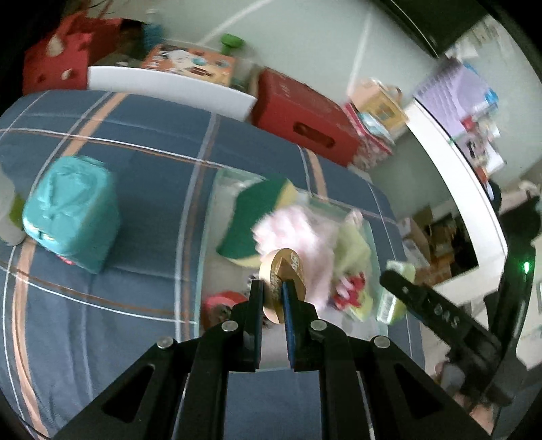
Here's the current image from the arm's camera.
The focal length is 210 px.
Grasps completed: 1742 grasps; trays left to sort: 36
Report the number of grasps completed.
1742 grasps have been completed.
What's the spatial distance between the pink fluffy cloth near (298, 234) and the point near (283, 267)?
4.4 centimeters
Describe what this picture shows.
A black gripper reaches over a shallow tray of soft, colourful items on a striped blue tablecloth, with a teal object to the left and red boxes and cluttered shelves around the table.
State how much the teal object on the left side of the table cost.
The photo can't show what the teal object cost.
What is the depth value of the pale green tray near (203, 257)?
20.5 centimeters
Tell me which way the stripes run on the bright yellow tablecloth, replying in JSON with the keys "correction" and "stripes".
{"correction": "The tablecloth is dark blue, not bright yellow.", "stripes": "They run in both directions and cross each other."}
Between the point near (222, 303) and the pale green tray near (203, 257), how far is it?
5.6 centimeters
